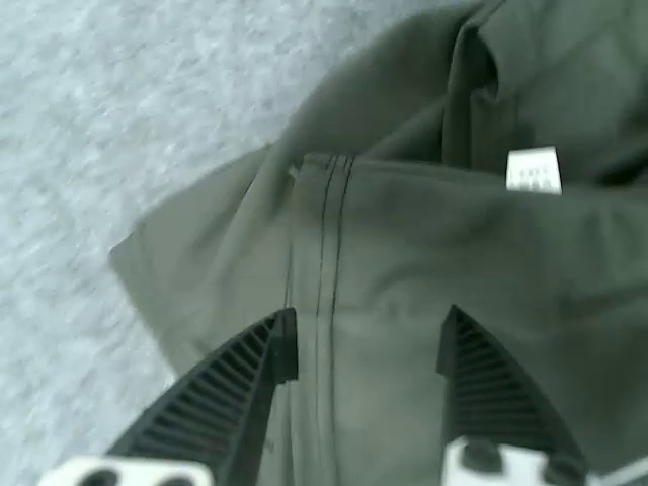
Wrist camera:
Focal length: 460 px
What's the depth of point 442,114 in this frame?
The distance between the lens and point 442,114 is 16.2 cm.
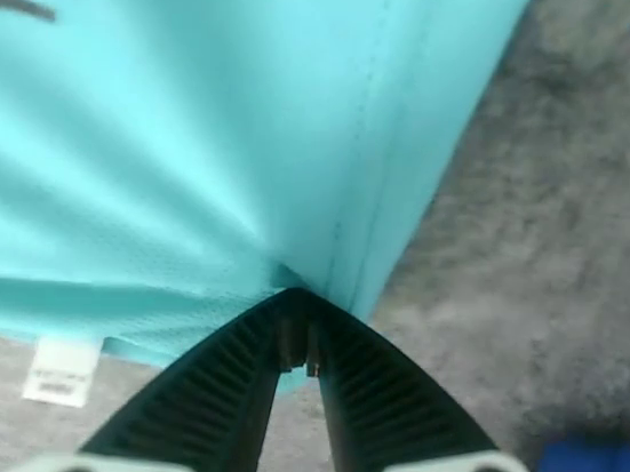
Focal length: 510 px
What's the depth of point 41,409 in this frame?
The distance between the lens and point 41,409 is 18.5 cm.
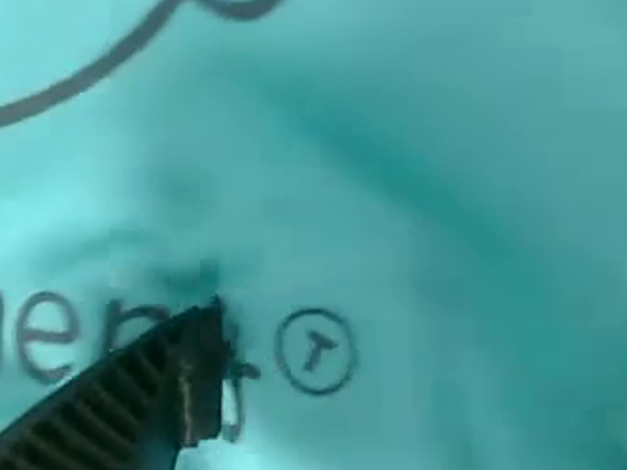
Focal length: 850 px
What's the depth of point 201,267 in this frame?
The distance between the lens and point 201,267 is 11.9 cm.
